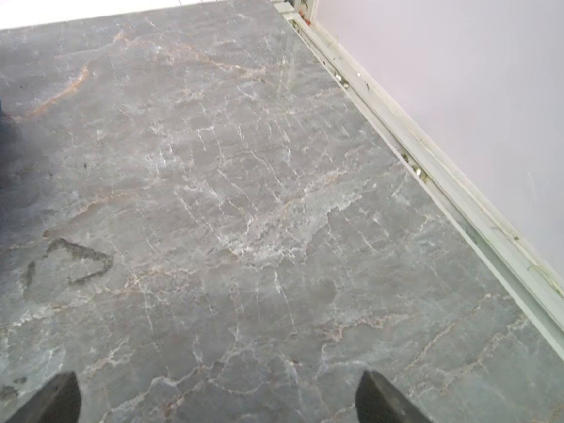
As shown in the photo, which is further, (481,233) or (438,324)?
(481,233)

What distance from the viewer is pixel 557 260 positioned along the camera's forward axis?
235mm

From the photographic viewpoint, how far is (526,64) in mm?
237

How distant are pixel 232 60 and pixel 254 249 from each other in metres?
0.195

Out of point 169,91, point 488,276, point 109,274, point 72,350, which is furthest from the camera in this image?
point 169,91

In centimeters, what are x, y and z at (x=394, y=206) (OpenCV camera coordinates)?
(7.0, -0.3, 23.4)

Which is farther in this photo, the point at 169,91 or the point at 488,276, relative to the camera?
the point at 169,91

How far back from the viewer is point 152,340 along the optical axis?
0.512ft

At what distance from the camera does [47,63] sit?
26.8 cm

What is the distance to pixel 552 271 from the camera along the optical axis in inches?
8.95

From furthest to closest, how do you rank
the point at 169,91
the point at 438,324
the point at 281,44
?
the point at 281,44 > the point at 169,91 > the point at 438,324

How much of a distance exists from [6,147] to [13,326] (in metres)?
0.135

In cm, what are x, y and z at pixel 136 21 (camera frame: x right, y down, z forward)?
(-15.9, -19.5, 32.8)

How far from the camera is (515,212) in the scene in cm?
25.3

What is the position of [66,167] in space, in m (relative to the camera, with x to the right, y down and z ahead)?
(-0.151, -0.029, 0.204)

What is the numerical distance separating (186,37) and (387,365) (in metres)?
0.318

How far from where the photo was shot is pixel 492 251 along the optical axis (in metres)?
0.228

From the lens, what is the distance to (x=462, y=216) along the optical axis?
0.242m

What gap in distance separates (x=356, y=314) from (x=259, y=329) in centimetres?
5.3

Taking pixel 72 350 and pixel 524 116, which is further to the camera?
pixel 524 116

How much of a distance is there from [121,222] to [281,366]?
0.120 meters

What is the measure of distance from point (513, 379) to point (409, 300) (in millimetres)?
52

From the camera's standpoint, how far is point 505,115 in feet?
0.825
